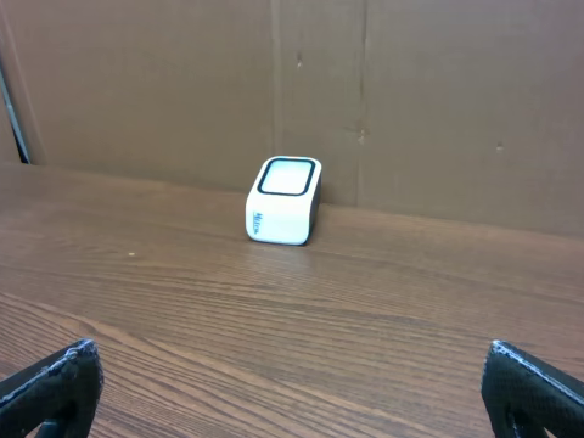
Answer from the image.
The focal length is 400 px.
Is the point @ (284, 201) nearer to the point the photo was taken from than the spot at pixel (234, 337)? no
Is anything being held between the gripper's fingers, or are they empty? They are empty
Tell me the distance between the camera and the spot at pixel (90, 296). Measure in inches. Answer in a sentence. Looking through the camera, the spot at pixel (90, 296) is about 17.4 inches away.
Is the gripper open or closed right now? Open
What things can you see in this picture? A small white device with a dark-outlined square on top, a wood-grain surface, a brown cardboard-like panel behind it, and two dark gripper fingers.
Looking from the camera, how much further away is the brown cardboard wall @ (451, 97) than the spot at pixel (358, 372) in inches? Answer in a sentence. Depth-wise, the brown cardboard wall @ (451, 97) exceeds the spot at pixel (358, 372) by 7.8 inches.
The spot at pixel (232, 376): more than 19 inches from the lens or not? no
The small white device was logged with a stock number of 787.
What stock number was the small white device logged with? 787
